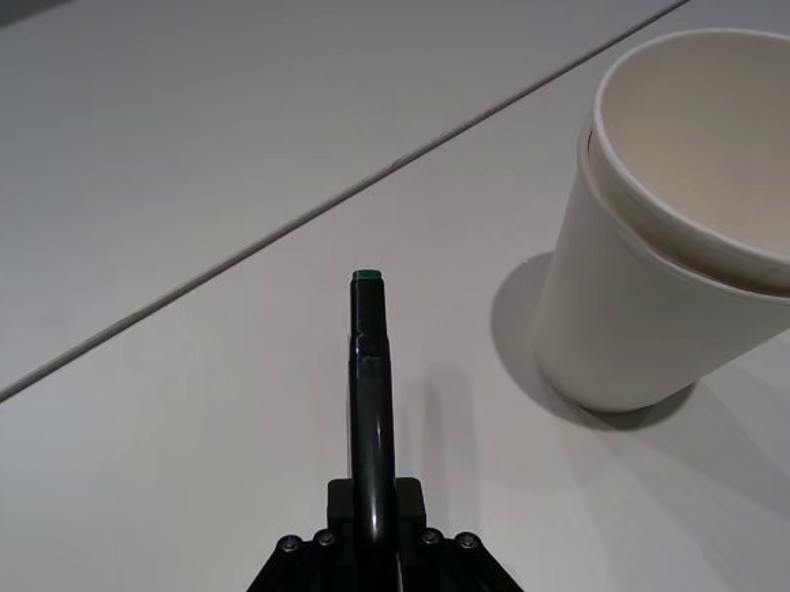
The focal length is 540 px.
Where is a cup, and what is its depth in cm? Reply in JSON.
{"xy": [667, 283], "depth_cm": 15.4}
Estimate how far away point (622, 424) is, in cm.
24.8
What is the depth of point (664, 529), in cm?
22.3
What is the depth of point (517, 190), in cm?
32.3
